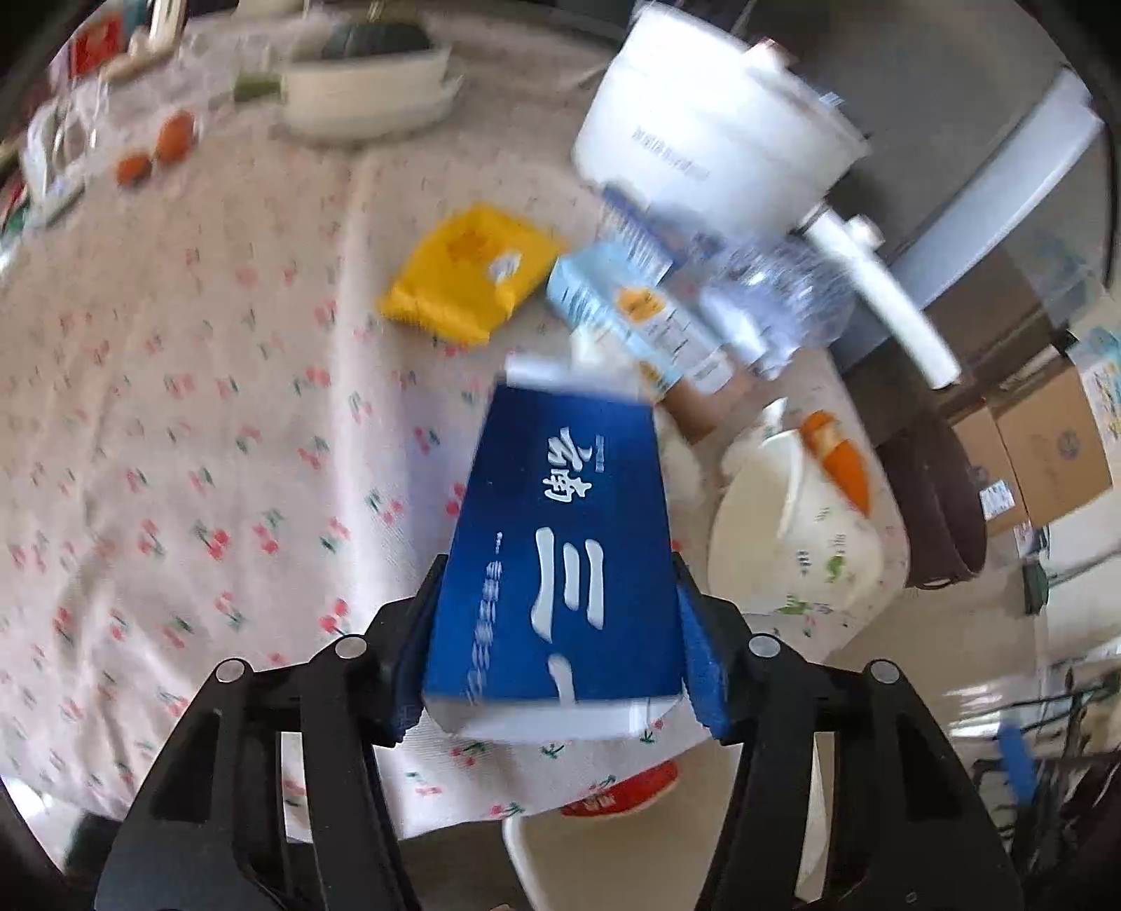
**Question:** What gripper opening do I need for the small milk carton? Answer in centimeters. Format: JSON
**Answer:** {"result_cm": 5.5}

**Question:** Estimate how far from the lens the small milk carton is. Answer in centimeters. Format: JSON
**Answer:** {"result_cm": 8.8}

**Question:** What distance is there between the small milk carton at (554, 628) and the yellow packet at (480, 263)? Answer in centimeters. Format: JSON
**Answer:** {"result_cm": 19.8}

